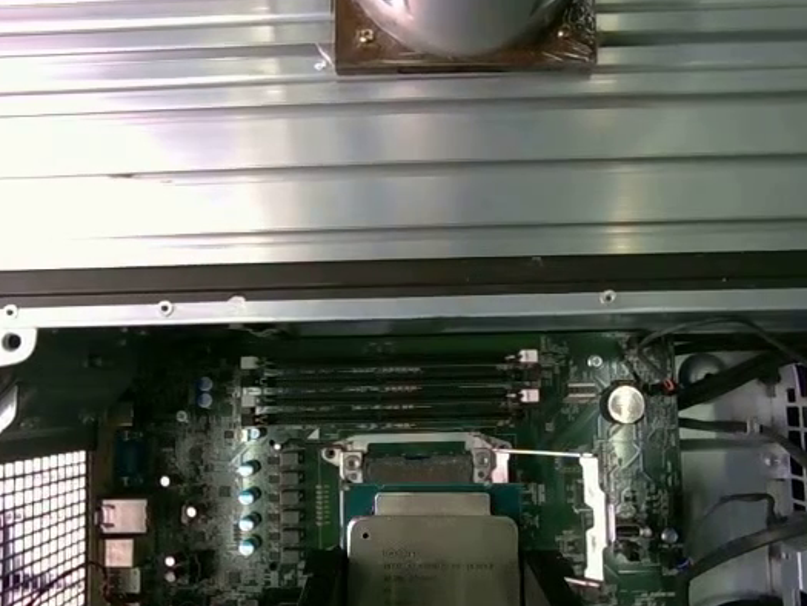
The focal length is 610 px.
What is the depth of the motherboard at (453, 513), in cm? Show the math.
Real span ≈ 28.5 cm
Opposite edges: (146, 512), (680, 515)
Span in the image = √((680 − 146)² + (515 − 512)²) = 534 px
Distance = focal length × real span ÷ span in the image = 610 × 28.5 ÷ 534 = 32.6 cm
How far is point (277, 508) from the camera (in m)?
0.330
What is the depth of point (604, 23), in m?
0.365
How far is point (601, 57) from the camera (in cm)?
36.3
